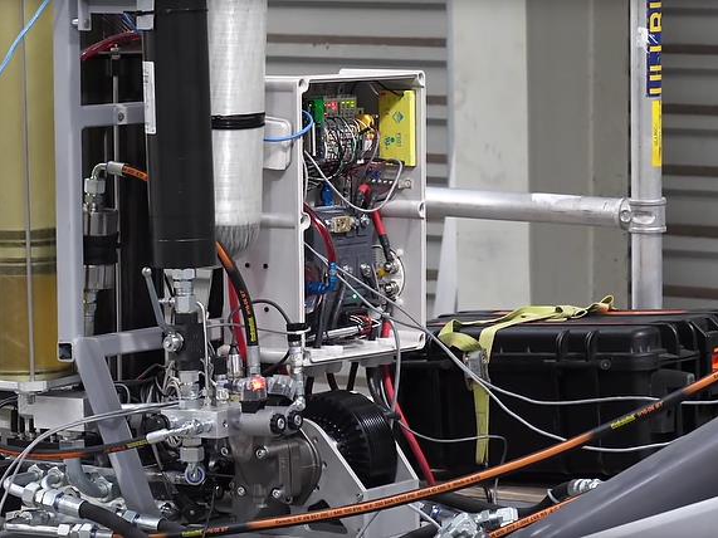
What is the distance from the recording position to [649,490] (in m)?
6.83

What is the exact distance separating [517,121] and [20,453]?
626 centimetres

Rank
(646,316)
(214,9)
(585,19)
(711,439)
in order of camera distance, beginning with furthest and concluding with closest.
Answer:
(585,19) > (646,316) > (214,9) > (711,439)

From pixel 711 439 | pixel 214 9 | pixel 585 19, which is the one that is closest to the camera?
pixel 711 439

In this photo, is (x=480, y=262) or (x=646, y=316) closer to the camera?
(x=646, y=316)

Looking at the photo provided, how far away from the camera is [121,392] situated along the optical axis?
876 centimetres

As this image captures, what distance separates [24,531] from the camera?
833 centimetres

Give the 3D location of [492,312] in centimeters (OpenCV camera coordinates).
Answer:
(43, 14, 1056)

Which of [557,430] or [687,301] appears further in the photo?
[687,301]

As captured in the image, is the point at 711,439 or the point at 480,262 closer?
the point at 711,439

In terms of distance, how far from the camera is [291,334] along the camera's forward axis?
339 inches

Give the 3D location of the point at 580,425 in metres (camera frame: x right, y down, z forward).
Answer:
(0.63, 0.44, 9.40)

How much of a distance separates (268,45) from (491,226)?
1862 mm

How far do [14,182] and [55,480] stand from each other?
0.78 metres

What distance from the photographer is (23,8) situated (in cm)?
829

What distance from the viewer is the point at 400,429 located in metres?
9.50

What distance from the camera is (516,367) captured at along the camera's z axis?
9.47 m

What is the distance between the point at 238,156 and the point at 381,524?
1149 millimetres

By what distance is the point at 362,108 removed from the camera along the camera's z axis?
9.52 m

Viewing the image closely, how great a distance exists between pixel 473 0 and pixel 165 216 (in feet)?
21.7

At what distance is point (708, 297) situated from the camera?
14.5m

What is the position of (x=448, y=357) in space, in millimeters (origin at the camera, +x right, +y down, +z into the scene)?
(260, 258, 9646)

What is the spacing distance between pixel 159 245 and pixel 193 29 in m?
0.51
